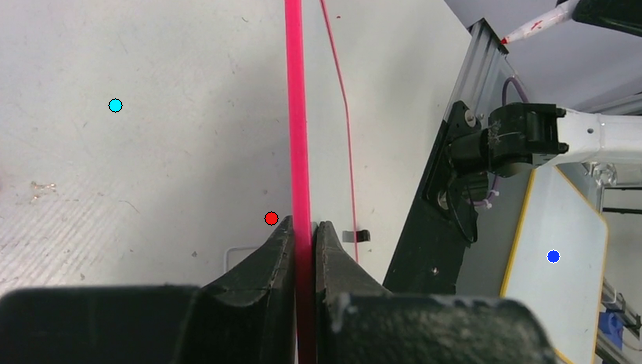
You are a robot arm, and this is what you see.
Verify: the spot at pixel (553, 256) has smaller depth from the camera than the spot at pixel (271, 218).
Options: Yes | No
No
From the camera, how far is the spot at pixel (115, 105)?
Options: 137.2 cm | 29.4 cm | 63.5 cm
29.4 cm
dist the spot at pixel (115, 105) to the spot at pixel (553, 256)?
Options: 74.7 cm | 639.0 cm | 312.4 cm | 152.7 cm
74.7 cm
